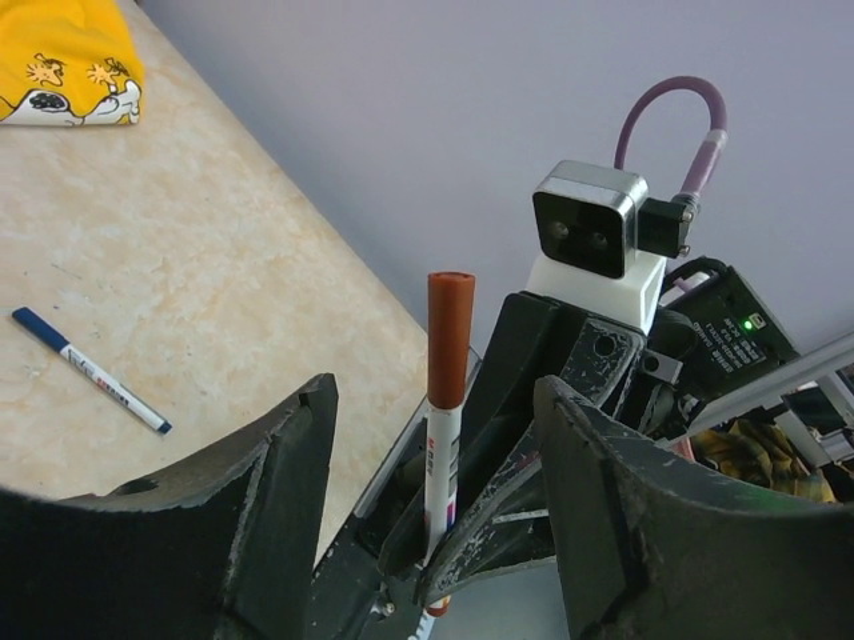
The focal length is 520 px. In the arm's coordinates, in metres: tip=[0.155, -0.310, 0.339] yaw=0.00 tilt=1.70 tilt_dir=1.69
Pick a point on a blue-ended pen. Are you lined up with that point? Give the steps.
Blue-ended pen: at (24, 316)
Where the gripper would land, going straight down: (437, 387)
Gap right in the picture ≈ -0.146 m
Gap up in the picture ≈ 0.191 m
Picture right, in the arm's axes = (cos(yaw), sin(yaw)) = (cos(0.00), sin(0.00)) = (1.000, 0.000)
Picture up, in the arm's axes = (-sin(yaw), cos(yaw)) = (0.000, 1.000)
Move = gap right × picture right + gap up × picture up = -0.146 × (1.000, 0.000) + 0.191 × (0.000, 1.000) = (-0.146, 0.191) m
Target = tip + move = (0.155, -0.310) + (-0.146, 0.191) = (0.009, -0.119) m
Length of the move = √((-0.146)² + 0.191²) = 0.240 m
Lined up (within 0.02 m)? 0.240 ≥ 0.02, so no
